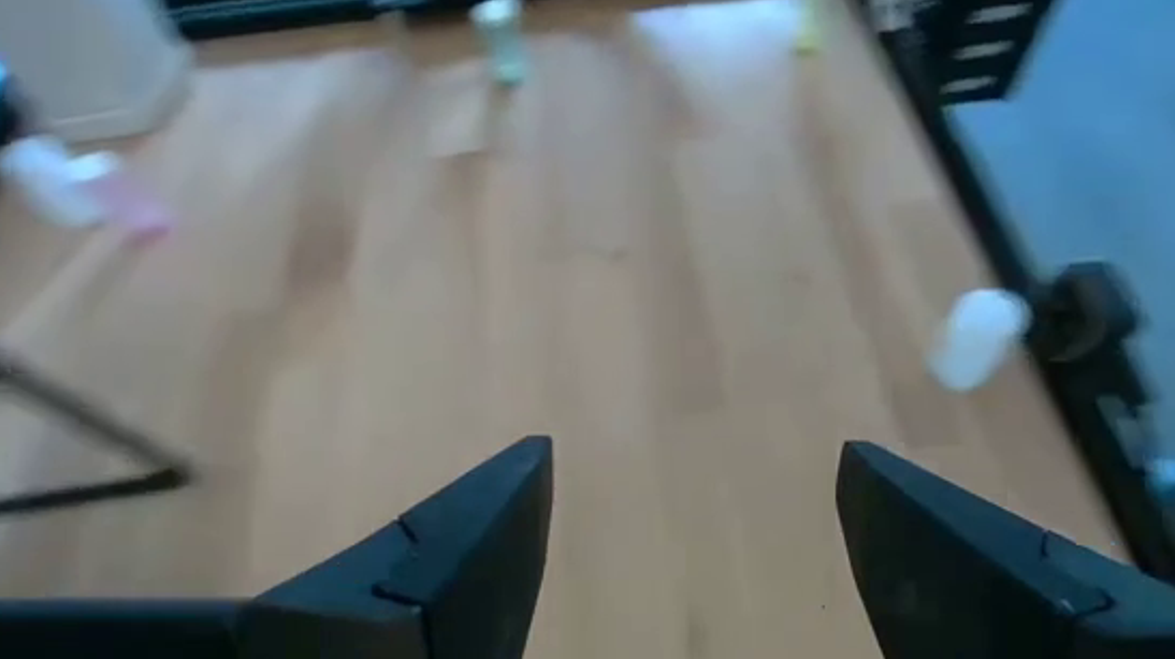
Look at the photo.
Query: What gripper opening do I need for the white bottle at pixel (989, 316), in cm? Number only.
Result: 3.8
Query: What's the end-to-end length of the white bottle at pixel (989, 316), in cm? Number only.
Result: 6.6
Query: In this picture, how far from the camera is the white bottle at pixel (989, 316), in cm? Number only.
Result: 37.2
